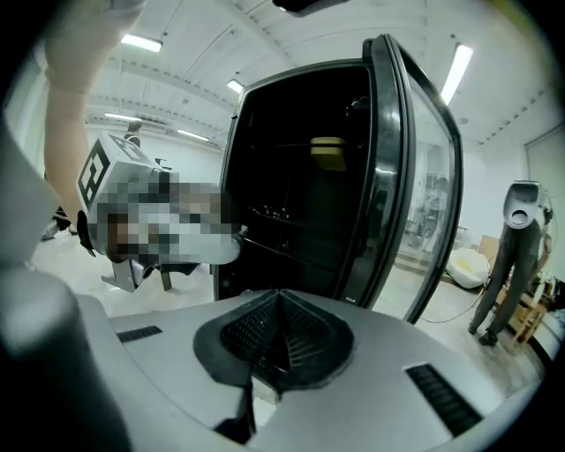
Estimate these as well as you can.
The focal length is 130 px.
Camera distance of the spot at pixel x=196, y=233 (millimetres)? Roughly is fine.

98 mm

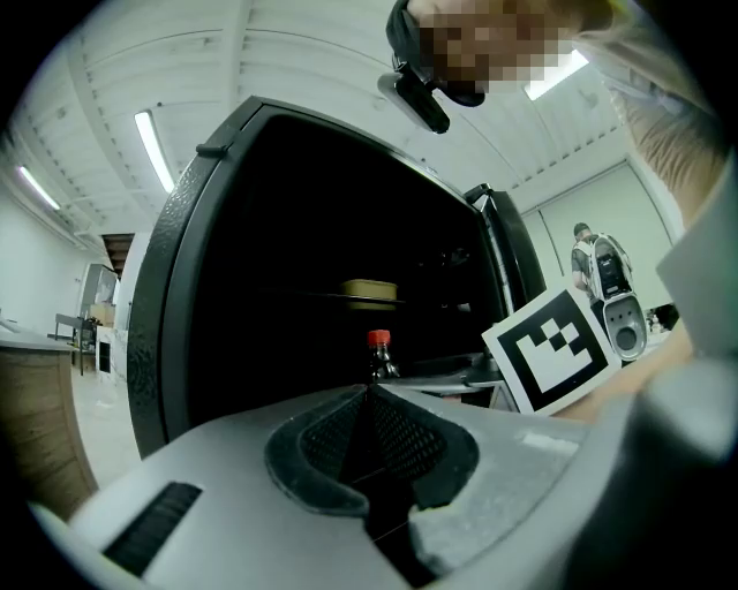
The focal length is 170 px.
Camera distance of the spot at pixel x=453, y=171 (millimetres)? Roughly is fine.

1889 mm

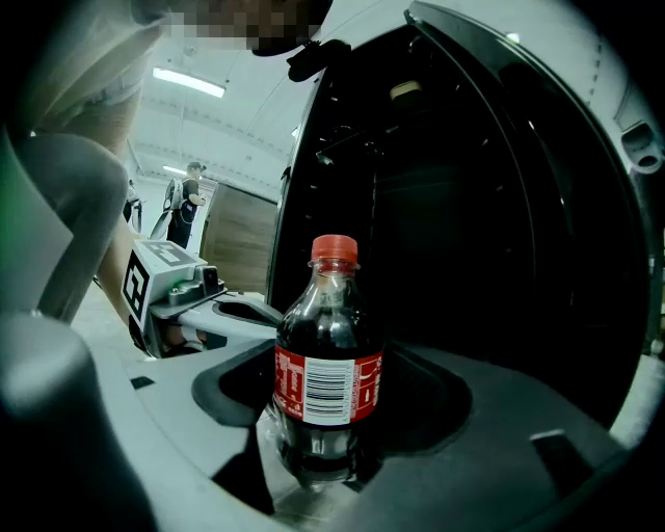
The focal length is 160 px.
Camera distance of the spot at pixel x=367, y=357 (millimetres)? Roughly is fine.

68 mm

